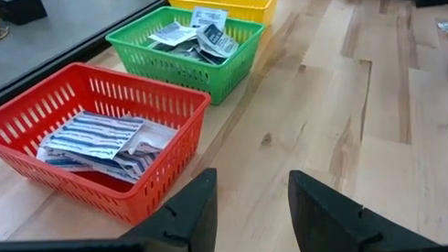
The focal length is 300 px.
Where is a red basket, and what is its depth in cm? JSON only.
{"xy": [107, 92], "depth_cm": 28.7}
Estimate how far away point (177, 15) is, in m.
0.399
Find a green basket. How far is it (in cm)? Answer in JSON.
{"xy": [151, 63], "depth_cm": 33.2}
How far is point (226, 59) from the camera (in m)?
0.296
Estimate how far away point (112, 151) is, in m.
0.227
